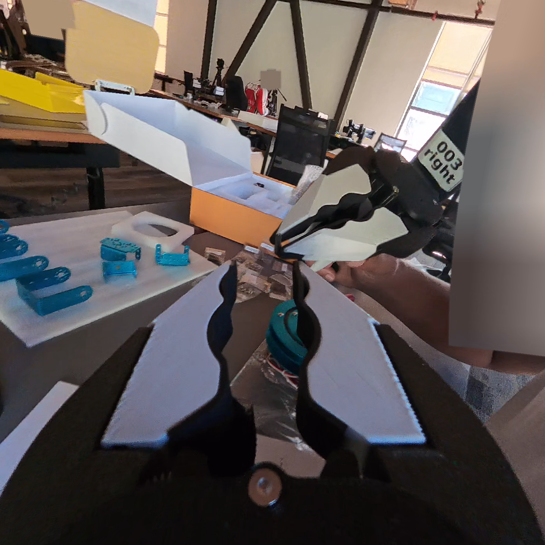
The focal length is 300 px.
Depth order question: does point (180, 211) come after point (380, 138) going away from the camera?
No

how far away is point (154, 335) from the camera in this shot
8.8 cm

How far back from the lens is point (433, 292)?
35.3 cm

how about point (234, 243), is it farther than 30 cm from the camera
Yes

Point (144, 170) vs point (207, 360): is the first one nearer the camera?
No

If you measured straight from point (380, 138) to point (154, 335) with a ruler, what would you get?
537.5 cm

